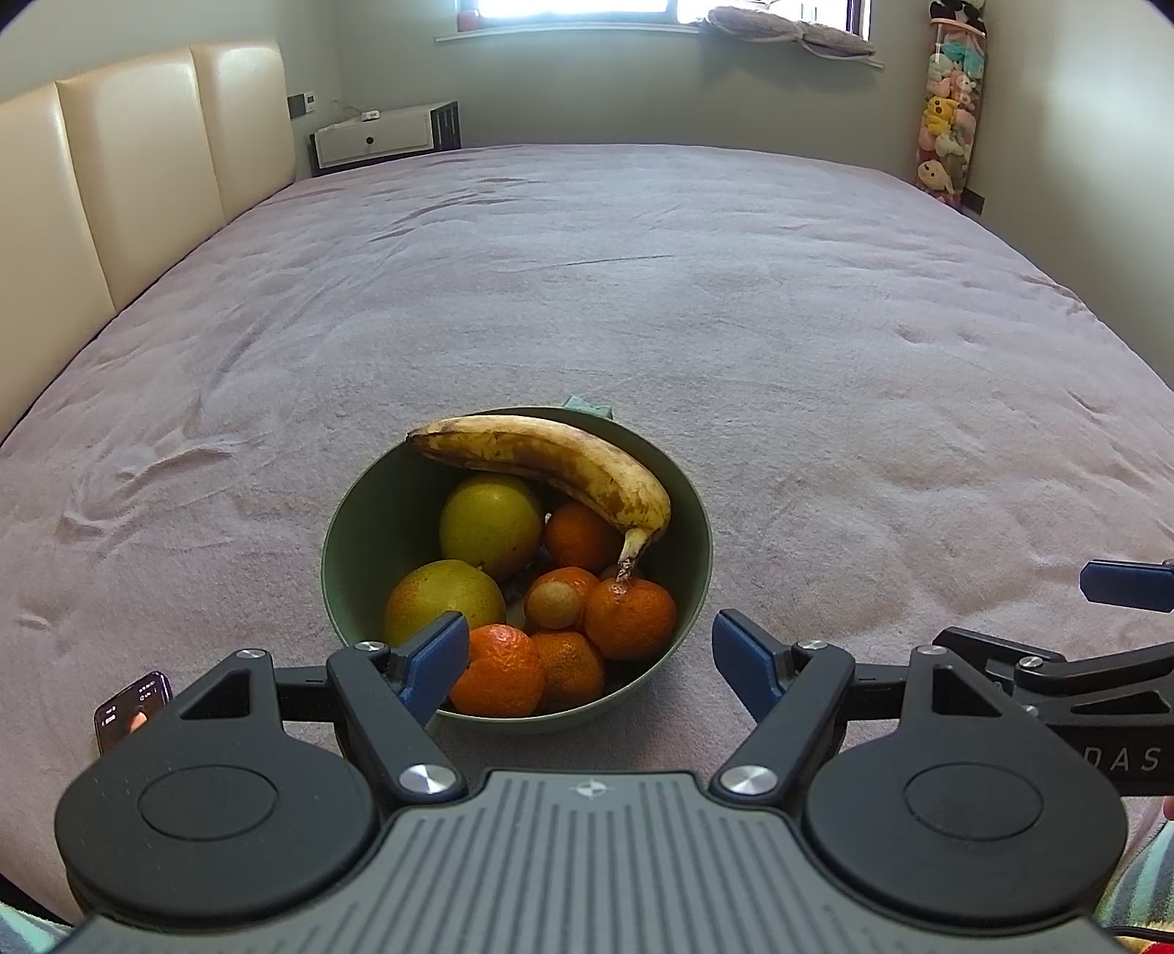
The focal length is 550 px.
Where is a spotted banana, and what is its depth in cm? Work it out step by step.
Position in the image: (558, 457)
Edges: (461, 416), (662, 533)
Size in the image = √((662 - 461)² + (533 - 416)²) = 233 px
Actual size ≈ 13.0 cm
Distance = focal length × actual size / size in the image = 550 × 13.0 / 233 = 30.7 cm
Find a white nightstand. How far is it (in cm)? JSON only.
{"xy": [374, 134], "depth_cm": 152.2}
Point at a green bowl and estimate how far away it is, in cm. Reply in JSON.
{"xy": [354, 513], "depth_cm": 27.7}
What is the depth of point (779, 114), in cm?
179.6
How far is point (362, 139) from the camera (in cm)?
152.6
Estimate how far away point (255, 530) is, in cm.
35.0
